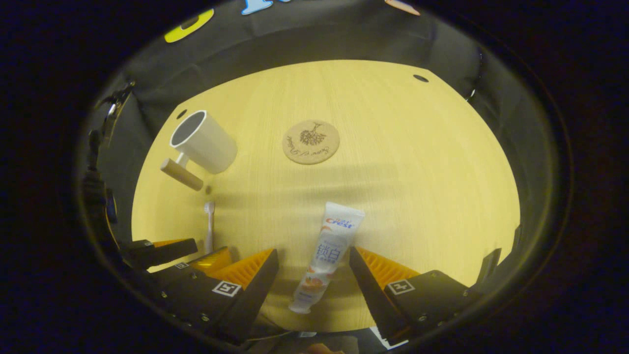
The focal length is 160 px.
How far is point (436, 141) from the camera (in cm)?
22.0
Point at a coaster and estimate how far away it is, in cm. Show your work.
Location: (311, 141)
Edges: (283, 149), (338, 135)
Size in pixels = √((338 − 283)² + (149 − 135)²) = 57 px
True size ≈ 9.2 cm
Distance = focal length × true size ÷ size in pixels = 160 × 9.2 ÷ 57 = 25.8 cm
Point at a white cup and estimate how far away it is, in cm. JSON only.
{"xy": [204, 144], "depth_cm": 17.1}
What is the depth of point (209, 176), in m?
0.248
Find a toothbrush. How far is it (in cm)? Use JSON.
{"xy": [208, 208], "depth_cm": 21.4}
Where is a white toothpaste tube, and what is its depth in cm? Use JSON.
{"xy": [344, 218], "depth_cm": 18.3}
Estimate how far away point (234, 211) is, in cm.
21.3
